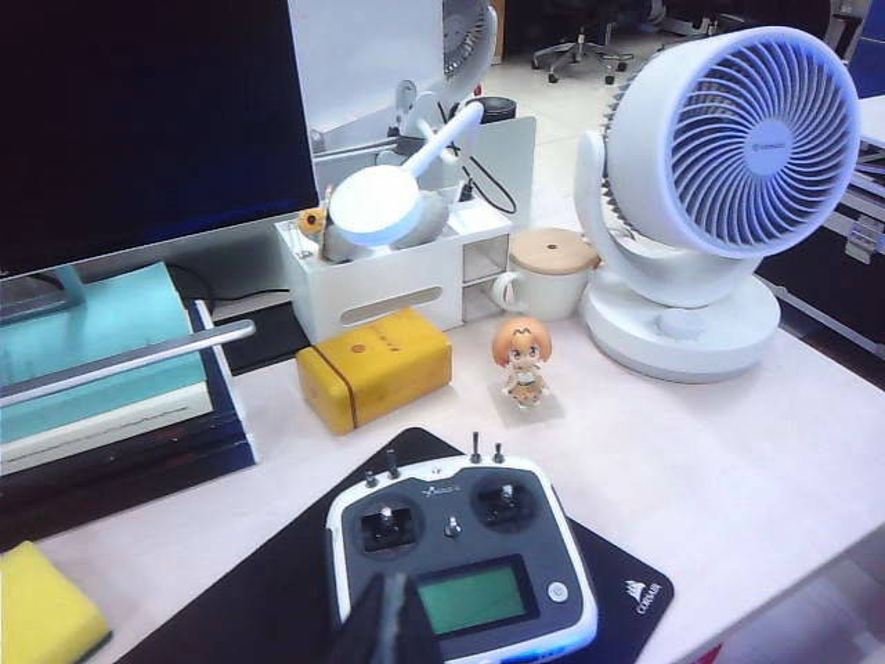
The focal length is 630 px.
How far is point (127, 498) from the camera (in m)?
0.532
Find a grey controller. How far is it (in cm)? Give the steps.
Position in the image: (462, 552)
Edges: (328, 563), (575, 543)
Span in pixels = sqrt((575 - 328)**2 + (563 - 543)**2) = 248 px
Real span ~ 17.3 cm
Depth = focal length * real span / span in pixels = 630 * 17.3 / 248 = 43.9 cm
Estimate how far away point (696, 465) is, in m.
0.572
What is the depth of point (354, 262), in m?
0.630
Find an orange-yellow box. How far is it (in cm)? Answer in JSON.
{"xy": [374, 365], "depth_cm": 59.6}
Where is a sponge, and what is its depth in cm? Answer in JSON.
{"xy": [43, 609], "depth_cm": 42.9}
